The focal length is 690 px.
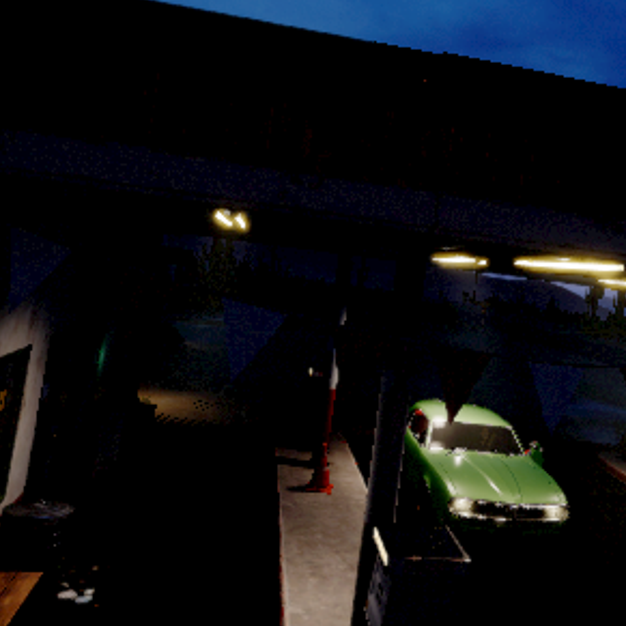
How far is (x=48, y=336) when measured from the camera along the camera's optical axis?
8.53 metres

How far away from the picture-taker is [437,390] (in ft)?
77.2

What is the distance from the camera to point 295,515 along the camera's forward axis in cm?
1046

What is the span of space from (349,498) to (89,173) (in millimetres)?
9264

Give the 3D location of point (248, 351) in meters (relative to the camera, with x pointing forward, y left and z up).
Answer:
(3.38, 0.29, -0.16)

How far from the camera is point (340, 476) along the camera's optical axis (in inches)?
489

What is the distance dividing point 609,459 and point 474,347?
26535 millimetres

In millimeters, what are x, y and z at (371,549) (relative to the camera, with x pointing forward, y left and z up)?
(6414, -549, -2023)

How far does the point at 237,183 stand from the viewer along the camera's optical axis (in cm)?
295

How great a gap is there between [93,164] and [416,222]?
4.52 feet

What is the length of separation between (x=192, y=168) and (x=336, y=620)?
6069 mm

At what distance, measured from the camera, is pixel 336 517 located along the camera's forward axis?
10.5 metres

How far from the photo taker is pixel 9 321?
280 inches

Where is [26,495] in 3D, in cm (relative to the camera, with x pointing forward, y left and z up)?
(933, 339, -212)

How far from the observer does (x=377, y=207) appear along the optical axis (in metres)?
3.00

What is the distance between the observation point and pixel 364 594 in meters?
6.45

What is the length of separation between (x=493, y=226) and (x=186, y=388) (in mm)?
17242

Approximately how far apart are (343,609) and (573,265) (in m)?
4.41
